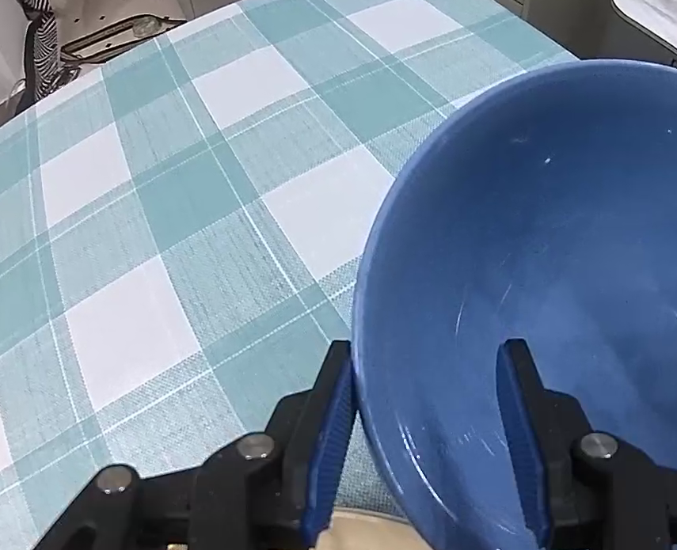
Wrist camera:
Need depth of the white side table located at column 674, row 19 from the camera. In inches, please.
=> 19.9 in.
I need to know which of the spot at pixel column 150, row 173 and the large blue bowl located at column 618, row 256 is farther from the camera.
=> The spot at pixel column 150, row 173.
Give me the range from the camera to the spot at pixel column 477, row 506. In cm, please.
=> 12.6 cm.
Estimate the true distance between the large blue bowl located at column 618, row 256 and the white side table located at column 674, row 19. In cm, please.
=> 61.6 cm.
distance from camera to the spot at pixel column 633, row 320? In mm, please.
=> 166 mm.
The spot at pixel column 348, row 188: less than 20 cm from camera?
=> No.
